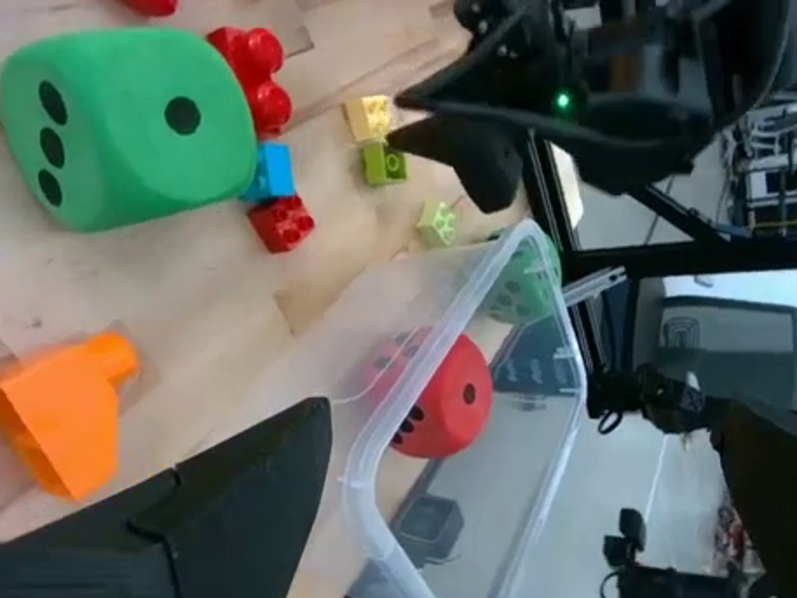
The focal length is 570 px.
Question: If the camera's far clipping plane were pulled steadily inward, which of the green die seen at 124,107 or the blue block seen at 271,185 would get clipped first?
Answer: the blue block

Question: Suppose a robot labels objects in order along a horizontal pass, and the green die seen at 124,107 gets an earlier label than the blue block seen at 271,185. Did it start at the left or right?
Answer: left

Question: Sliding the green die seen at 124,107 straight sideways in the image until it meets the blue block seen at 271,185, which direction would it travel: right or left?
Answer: right

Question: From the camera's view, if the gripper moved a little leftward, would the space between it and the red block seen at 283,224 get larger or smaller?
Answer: smaller

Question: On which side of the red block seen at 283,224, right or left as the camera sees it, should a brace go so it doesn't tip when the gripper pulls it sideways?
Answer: right

